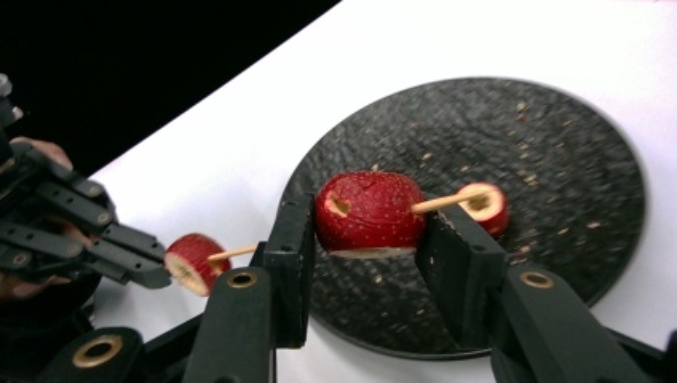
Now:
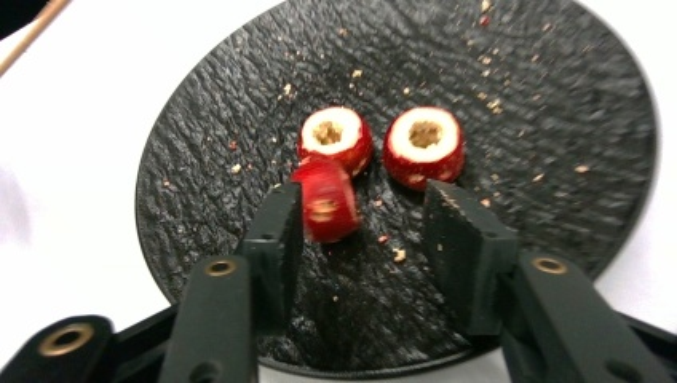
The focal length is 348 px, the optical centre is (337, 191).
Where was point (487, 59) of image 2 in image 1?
[524, 146]
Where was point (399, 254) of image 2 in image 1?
hidden
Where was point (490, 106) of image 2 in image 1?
[528, 180]
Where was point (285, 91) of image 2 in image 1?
[373, 169]
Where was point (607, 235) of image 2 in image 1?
[609, 269]
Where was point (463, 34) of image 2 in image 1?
[506, 127]
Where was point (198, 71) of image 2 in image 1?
[310, 155]
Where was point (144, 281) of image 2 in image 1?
hidden
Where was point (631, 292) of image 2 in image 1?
[641, 315]
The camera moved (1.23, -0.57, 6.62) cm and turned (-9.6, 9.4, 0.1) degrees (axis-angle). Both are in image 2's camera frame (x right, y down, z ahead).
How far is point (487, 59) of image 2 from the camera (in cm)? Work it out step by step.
Same point in image 1: (524, 146)
Lens distortion: small
Without the rotation = (524, 146) rotated by (9.6, -9.4, -0.1) degrees = (461, 90)
Parallax in y = 90 - 59 = 31 px
Pixels from centre = 90 - 191 = -101 px
Depth = (focal length * move down - pixels from centre * move ahead) / parallax = (348 * (-0.57) - (-101) * 6.62) / 31 = (-198.36 - (-668.62)) / 31 = 470.26 / 31 = 15.2 cm
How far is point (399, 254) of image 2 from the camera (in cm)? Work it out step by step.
Same point in image 1: hidden, so can't triangulate
Depth by eye: about 11.8 cm
